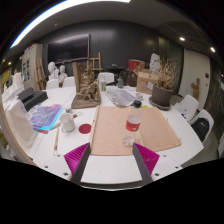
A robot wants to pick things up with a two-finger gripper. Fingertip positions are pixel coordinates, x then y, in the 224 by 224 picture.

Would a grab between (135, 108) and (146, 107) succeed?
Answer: No

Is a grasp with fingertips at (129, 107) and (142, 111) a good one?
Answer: Yes

